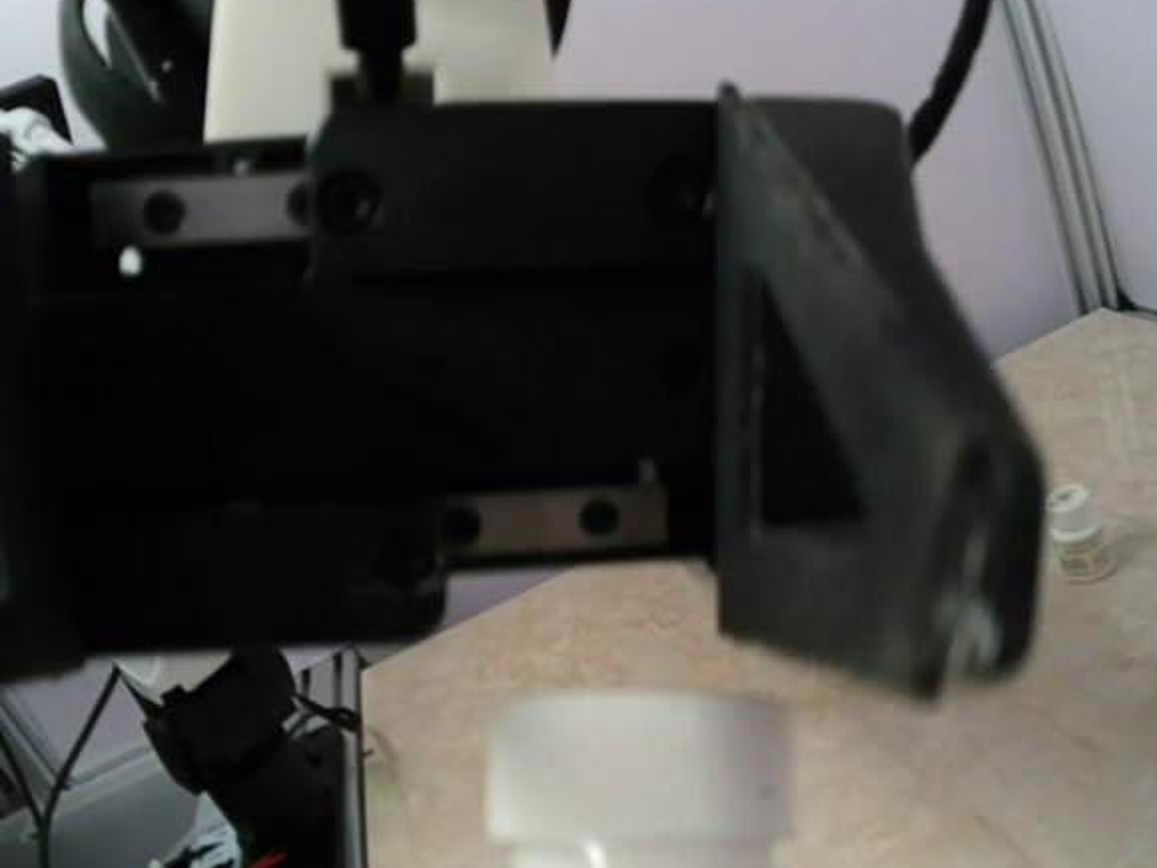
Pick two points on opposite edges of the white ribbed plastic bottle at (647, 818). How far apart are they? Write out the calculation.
Physical size ≈ 2.6 cm
Opposite edges: (487, 818), (790, 818)
Apparent size = 790 − 487 = 303 px
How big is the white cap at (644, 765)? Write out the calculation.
Physical size ≈ 2.6 cm
Opposite edges: (488, 768), (790, 763)
Apparent size = √((790 − 488)² + (768 − 763)²) = 302 px
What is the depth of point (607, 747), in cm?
8.0
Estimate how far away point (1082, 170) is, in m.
0.843
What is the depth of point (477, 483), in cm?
12.8
